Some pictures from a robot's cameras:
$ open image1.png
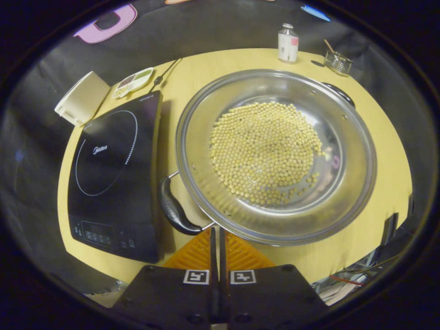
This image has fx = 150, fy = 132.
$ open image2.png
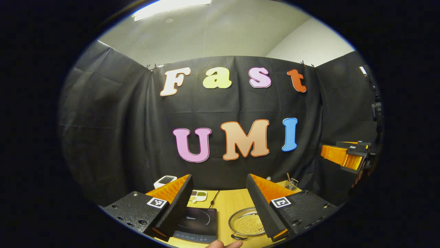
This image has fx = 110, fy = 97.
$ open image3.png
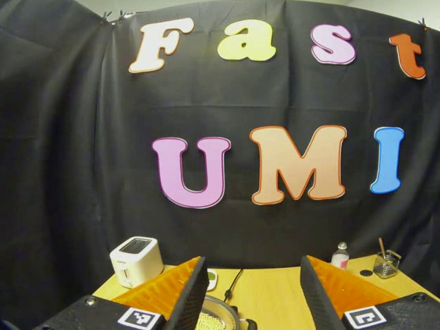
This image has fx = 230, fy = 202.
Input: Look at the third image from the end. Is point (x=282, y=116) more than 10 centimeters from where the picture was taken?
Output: Yes
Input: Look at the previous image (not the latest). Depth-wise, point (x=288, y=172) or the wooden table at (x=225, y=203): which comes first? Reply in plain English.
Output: That would be the wooden table at (x=225, y=203).
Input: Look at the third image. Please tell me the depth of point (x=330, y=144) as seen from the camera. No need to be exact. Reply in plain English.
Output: That's 71 centimeters.
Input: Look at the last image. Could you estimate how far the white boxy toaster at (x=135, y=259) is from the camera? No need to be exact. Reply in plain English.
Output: 62 centimeters from the camera.
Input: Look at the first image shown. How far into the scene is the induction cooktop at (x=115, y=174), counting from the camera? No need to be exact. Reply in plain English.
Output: Looks like 19 centimeters.
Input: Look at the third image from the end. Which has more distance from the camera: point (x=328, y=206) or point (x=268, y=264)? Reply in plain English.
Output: The more distant is point (x=328, y=206).
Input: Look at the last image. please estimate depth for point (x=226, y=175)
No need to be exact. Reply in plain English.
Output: I'd estimate 78 centimeters.
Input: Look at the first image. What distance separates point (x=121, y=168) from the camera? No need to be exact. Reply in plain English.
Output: Maybe 19 centimeters.
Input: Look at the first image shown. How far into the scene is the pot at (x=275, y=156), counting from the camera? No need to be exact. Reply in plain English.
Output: 22 centimeters, roughly.
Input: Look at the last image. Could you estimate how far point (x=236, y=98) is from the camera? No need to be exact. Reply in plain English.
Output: Looks like 75 centimeters.
